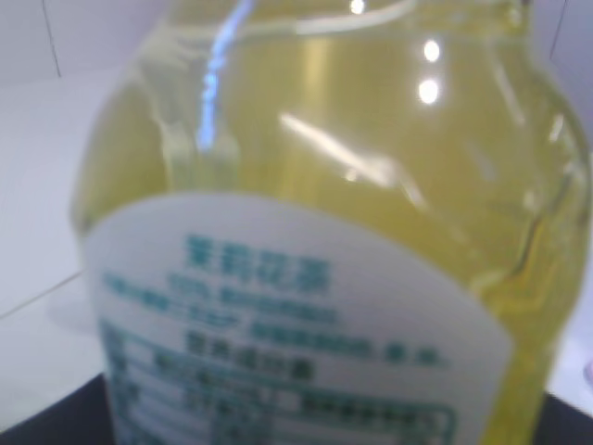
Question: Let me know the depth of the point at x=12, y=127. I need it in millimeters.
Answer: 641mm

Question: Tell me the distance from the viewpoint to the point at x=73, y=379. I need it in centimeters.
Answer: 28.9cm

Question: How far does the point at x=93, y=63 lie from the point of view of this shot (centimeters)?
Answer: 93.6cm

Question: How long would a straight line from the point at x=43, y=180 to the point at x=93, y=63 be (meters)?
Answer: 0.521m

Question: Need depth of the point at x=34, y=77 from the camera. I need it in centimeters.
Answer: 84.5cm

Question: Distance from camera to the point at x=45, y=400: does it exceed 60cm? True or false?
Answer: false

